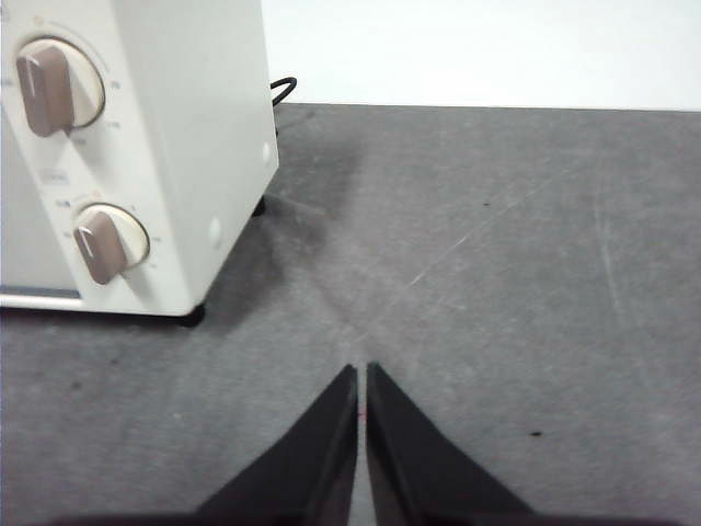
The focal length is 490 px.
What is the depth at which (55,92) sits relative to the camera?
198mm

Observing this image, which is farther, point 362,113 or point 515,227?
point 362,113

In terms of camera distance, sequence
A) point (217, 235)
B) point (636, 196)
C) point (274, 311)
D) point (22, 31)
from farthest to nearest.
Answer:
point (636, 196) → point (274, 311) → point (217, 235) → point (22, 31)

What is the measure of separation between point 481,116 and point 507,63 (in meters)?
0.072

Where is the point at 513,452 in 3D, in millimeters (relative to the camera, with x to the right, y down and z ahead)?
(72, 89, 232)

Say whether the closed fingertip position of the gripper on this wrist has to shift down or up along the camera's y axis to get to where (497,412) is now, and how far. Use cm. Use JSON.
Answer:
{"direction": "down", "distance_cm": 4.7}

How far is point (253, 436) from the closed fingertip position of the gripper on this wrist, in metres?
0.140

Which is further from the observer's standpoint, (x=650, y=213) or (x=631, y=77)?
(x=631, y=77)

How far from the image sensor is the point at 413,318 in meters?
0.311

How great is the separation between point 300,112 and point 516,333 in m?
0.458

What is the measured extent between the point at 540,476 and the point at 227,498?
0.632 feet

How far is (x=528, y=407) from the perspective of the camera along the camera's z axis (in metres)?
0.253

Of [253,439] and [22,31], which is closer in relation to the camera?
[22,31]

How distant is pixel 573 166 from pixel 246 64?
0.338 metres

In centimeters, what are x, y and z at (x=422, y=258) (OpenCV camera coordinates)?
(4.7, -0.2, 36.6)

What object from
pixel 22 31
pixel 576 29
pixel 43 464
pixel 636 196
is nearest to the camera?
pixel 22 31

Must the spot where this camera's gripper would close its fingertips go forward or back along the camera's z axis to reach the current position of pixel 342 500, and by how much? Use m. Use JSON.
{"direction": "back", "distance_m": 0.029}

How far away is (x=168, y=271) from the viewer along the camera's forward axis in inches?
10.11

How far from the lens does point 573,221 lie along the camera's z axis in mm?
407

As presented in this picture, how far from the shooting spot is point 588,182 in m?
0.468

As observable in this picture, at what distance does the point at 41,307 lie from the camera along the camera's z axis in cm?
28.2

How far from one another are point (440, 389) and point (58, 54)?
0.760 feet

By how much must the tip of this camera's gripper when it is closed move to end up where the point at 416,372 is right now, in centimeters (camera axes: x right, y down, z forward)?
(3.1, 3.2, 15.1)

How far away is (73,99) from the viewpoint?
0.207 meters

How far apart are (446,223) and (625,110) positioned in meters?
0.399

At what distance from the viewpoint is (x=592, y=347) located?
0.944ft

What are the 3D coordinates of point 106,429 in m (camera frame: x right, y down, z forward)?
(-0.125, 0.083, 0.245)
